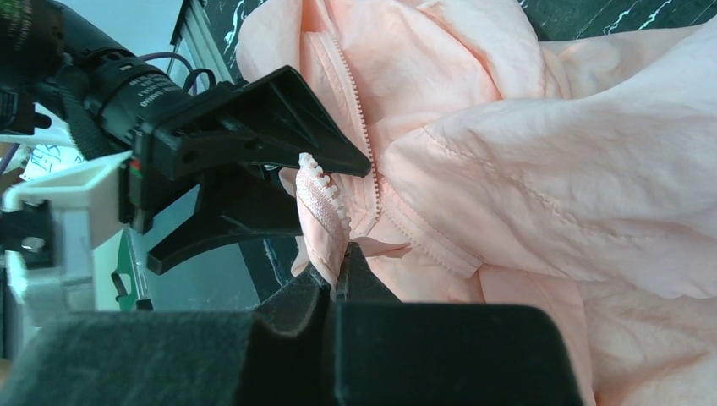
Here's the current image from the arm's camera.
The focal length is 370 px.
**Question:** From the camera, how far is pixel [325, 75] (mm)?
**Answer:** 249 mm

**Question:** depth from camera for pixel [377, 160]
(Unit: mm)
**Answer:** 245 mm

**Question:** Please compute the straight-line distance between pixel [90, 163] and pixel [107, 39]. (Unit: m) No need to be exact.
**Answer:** 0.09 m

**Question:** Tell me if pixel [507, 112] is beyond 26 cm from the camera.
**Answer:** No

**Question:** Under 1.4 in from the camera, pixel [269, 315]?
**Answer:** No

